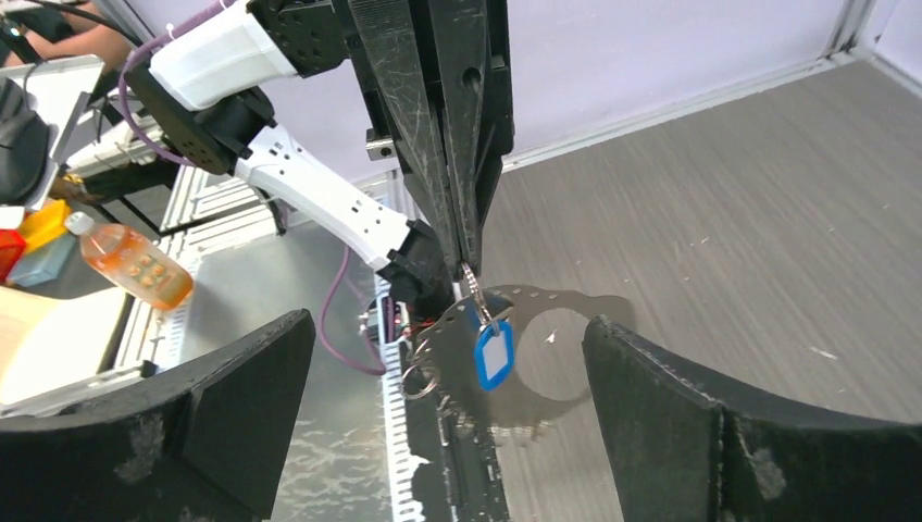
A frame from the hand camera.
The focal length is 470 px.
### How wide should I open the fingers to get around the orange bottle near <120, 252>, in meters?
Around 0.078 m.

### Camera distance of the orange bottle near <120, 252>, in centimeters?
Around 69.6 cm.

